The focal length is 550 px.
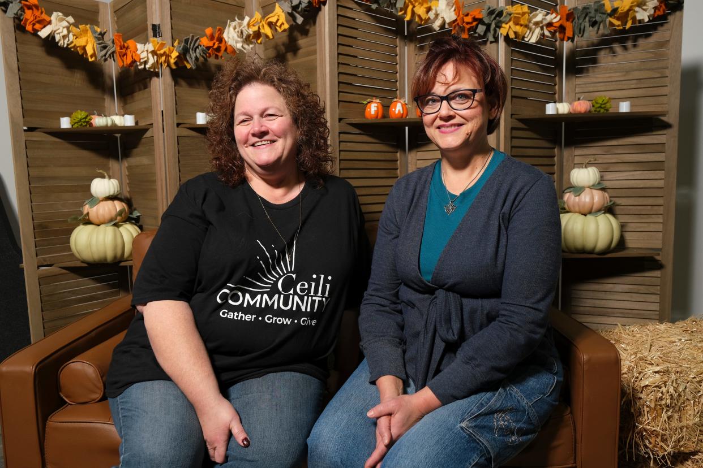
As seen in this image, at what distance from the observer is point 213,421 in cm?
130

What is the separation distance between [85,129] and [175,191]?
1.85 feet

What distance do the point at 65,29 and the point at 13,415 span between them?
6.46ft

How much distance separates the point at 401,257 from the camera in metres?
1.44

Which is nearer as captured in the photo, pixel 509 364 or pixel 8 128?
pixel 509 364

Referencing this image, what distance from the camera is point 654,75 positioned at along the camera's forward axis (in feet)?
8.23

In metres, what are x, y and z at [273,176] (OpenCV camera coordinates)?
(-0.22, -0.17, 1.58)

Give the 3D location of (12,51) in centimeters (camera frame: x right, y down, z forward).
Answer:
(-165, -89, 267)

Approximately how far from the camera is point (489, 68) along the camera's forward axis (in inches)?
54.3

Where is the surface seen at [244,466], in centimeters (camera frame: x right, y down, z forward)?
(-24, 53, 125)

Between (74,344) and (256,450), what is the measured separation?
0.74 m

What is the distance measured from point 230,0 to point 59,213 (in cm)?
146

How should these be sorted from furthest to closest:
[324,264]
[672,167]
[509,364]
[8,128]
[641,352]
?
[8,128], [672,167], [641,352], [324,264], [509,364]

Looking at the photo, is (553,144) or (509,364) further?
(553,144)

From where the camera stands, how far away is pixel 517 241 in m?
1.27

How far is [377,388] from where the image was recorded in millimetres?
1406

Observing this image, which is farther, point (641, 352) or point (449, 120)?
point (641, 352)

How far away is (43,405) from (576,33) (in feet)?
8.19

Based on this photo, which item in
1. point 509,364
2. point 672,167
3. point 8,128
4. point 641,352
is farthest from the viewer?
point 8,128

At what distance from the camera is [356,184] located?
2.63 meters

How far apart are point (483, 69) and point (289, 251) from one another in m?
0.69

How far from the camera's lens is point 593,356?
1415 millimetres

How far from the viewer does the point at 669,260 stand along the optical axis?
2574mm
